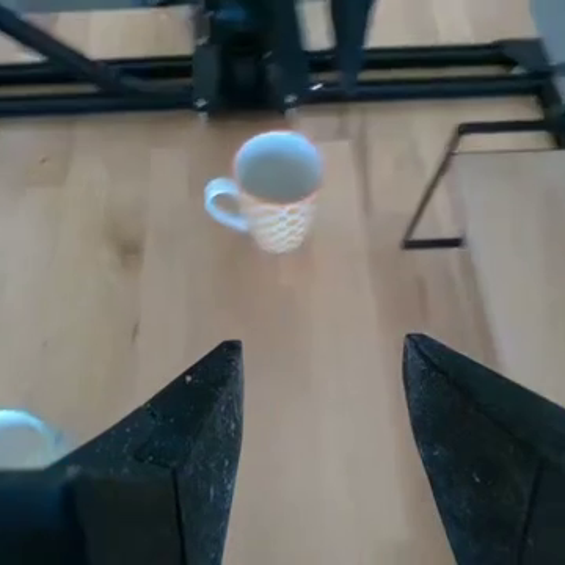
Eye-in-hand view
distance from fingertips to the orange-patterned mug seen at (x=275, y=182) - 0.381 m.
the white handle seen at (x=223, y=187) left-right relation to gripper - Left.
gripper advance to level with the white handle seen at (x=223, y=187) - 0.364 m.
